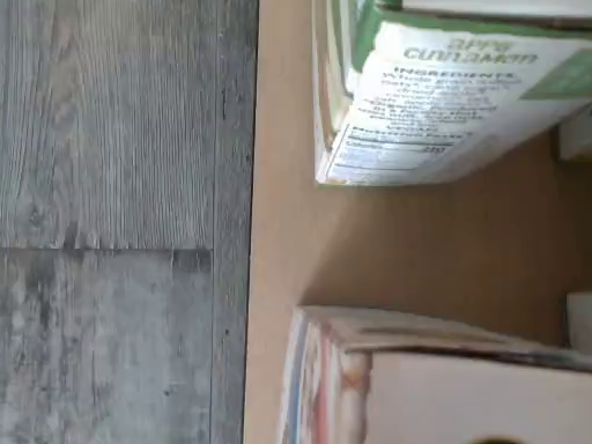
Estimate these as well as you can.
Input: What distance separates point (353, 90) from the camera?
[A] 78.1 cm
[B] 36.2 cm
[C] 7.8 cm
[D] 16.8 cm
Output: D
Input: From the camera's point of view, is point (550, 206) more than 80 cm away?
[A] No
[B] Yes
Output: A
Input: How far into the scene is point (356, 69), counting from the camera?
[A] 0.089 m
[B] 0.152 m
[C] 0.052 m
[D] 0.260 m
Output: B
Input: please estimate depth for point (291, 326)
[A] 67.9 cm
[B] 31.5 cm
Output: B
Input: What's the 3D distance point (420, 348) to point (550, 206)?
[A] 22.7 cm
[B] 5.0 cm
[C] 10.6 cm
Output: A
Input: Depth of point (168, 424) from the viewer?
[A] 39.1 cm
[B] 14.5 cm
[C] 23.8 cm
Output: A
